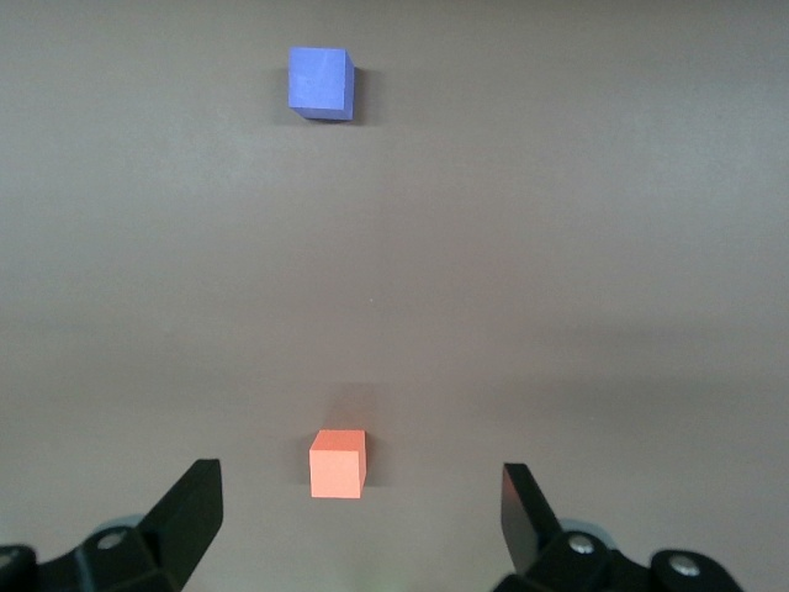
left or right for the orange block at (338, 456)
left
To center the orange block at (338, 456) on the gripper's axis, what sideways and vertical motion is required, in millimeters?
58 mm left; 181 mm down
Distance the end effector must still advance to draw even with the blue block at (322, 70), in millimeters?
362 mm
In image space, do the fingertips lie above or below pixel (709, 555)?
above
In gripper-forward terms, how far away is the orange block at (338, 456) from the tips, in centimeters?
39.9 cm
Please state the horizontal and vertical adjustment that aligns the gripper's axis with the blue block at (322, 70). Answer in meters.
0.064 m left; 0.256 m up
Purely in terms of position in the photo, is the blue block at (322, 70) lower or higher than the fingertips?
higher
